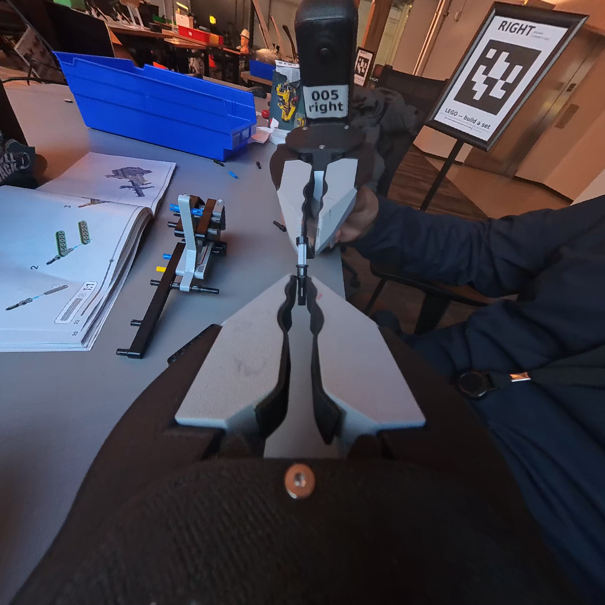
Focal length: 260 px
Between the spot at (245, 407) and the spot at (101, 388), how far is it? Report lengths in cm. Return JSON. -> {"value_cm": 15.3}
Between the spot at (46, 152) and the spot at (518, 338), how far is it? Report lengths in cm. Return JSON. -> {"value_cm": 68.7}
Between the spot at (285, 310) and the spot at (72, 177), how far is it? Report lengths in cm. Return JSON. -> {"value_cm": 41.7}
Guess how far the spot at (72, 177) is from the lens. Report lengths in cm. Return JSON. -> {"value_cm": 34.1}
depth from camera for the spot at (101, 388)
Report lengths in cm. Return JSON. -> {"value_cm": 16.5}
